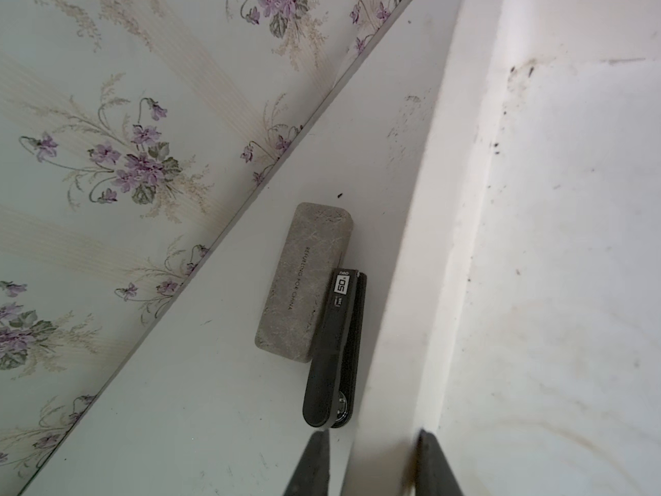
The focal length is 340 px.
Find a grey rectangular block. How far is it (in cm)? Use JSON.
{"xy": [320, 233], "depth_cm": 38.3}
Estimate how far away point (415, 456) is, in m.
0.091
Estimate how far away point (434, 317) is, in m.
0.092
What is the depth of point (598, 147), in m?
0.122
